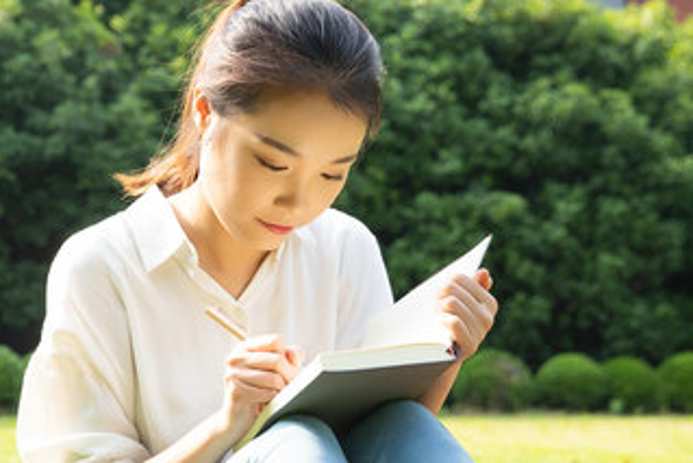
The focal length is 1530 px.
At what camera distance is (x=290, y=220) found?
2.78 meters

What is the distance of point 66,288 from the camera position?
2.81 m

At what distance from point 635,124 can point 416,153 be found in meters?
2.37

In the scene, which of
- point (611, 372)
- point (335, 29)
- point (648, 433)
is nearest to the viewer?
point (335, 29)

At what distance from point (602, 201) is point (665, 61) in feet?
6.85

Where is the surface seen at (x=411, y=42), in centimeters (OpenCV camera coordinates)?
(71, -208, 1707)

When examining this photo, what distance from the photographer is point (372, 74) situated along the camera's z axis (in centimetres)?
275

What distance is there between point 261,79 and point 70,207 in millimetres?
13854

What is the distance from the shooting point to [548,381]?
50.5 ft

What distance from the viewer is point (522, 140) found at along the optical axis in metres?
17.1

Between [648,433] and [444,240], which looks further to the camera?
[444,240]

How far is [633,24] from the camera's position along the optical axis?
707 inches

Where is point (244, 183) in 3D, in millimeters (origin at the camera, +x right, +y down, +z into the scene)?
(-184, -86, 2754)

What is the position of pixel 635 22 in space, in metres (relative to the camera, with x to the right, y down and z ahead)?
(3.34, -2.41, 18.06)

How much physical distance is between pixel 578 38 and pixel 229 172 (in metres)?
15.1

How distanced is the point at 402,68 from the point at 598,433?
19.6 ft

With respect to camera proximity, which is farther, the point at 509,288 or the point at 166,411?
the point at 509,288

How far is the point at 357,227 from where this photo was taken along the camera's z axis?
127 inches

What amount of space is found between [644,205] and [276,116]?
1462 centimetres

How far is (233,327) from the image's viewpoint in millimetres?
2878

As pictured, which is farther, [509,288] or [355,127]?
[509,288]

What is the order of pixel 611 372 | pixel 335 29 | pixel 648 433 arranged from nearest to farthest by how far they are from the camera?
pixel 335 29 → pixel 648 433 → pixel 611 372

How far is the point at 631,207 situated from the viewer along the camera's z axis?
667 inches
